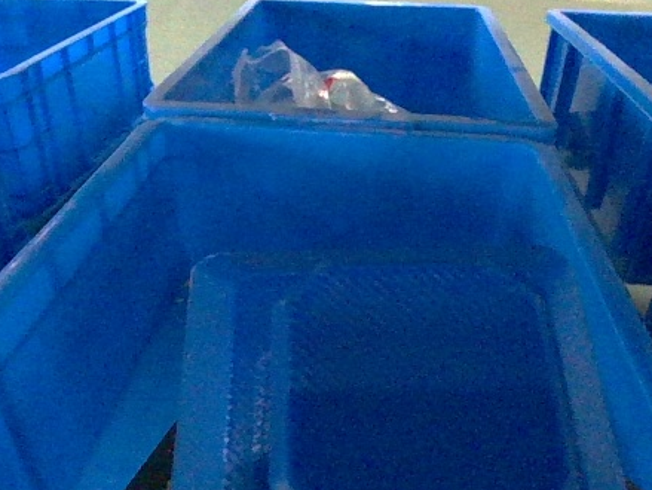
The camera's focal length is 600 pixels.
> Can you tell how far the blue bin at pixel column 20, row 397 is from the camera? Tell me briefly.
30.3 cm or so.
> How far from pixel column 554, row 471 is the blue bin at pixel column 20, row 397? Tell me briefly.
Just about 30.8 cm.
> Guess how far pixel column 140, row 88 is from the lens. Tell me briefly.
Estimated at 92.5 cm.
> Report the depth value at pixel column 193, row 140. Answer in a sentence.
It's 49.9 cm away.
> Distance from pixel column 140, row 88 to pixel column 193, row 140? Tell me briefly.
~48.6 cm
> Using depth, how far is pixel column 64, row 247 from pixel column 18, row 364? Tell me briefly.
About 7.4 cm apart.
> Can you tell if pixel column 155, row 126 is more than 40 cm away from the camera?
Yes.
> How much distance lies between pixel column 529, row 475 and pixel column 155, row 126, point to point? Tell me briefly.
Roughly 46.6 cm.
